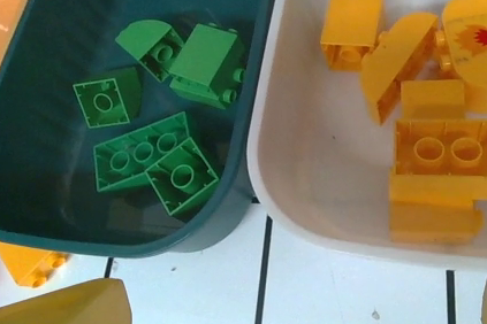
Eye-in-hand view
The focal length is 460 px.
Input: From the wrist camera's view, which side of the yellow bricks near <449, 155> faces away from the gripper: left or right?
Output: right
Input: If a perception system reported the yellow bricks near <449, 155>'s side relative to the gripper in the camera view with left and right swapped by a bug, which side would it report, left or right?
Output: left
